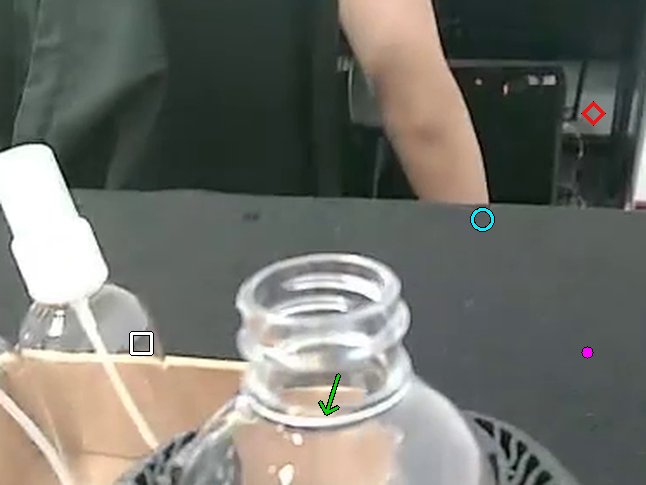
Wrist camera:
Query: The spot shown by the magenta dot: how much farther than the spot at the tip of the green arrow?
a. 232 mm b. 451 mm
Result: a. 232 mm
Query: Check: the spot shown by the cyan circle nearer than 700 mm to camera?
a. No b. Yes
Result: b. Yes
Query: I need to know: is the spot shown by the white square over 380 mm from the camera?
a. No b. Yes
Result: a. No
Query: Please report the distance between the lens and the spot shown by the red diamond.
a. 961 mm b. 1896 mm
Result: b. 1896 mm
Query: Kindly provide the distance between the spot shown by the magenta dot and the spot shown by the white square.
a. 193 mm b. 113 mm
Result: a. 193 mm
